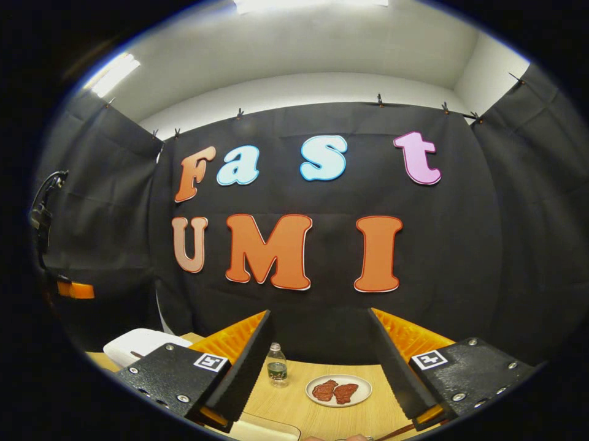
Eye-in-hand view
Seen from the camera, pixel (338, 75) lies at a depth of 42 in.
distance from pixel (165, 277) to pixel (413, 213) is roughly 47 in
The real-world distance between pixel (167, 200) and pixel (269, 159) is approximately 26 in.
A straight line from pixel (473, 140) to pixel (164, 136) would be 81 in long.
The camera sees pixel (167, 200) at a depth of 37 in.
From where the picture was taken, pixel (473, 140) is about 22 in away.
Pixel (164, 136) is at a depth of 47 in.
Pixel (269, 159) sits 32 in from the camera.
